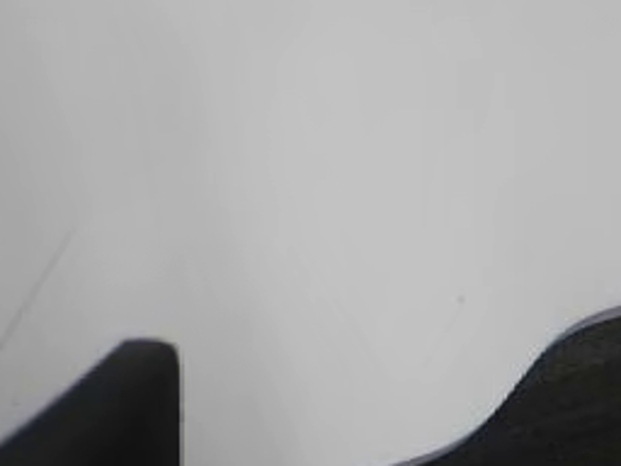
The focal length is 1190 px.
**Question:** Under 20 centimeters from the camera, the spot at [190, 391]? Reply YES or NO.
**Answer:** NO

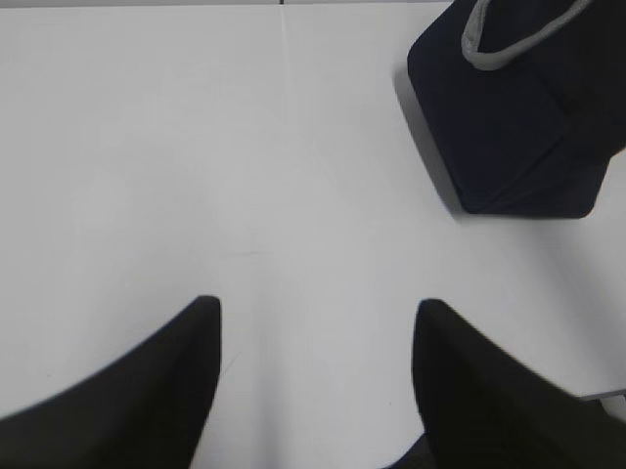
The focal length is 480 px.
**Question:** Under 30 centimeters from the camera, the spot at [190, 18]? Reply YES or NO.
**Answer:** NO

